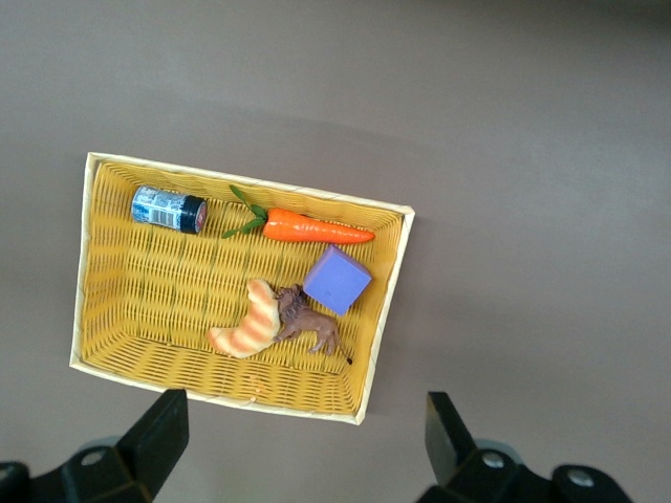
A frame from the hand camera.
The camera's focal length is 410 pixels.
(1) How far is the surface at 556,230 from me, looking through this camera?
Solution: 55.9 cm
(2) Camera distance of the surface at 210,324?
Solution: 57.0 cm
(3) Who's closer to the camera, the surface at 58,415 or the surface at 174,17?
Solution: the surface at 174,17
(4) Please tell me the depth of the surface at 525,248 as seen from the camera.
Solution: 56.3 cm
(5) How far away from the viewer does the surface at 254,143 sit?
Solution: 53.6 cm
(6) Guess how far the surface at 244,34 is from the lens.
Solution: 51.5 cm
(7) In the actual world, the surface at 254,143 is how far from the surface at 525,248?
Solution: 39.9 cm
